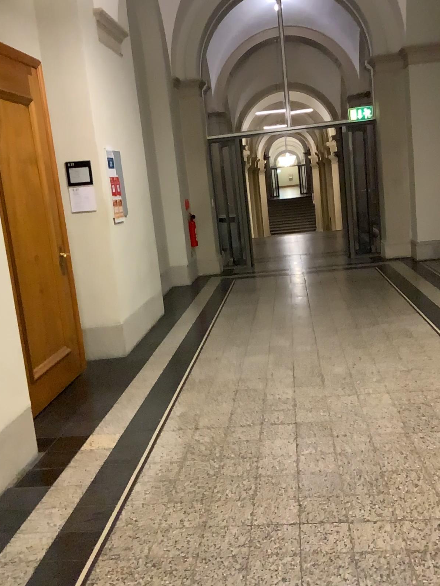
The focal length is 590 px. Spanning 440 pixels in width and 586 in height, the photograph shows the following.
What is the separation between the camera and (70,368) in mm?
4539

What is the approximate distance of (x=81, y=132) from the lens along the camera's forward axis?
16.1ft

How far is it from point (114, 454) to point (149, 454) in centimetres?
21

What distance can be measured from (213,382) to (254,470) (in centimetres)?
137

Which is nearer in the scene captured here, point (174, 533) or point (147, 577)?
point (147, 577)

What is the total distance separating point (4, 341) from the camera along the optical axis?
10.0 feet

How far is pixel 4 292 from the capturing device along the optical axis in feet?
9.95

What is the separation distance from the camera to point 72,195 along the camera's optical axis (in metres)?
4.86

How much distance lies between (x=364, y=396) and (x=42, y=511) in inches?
79.1

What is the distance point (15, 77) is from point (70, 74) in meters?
1.09

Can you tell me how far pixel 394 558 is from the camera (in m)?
2.19

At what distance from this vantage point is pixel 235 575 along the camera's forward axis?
220 centimetres

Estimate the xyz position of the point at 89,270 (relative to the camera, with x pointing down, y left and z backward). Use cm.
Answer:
(-20, 111, -500)

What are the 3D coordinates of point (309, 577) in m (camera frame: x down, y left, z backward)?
(1.02, -0.32, -2.14)

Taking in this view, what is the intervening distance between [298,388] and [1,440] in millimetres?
1913

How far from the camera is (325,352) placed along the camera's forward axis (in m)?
4.68

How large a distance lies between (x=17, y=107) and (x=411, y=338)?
137 inches

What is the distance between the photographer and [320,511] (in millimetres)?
2529

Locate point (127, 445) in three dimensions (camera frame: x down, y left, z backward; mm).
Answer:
(869, 523, -3377)
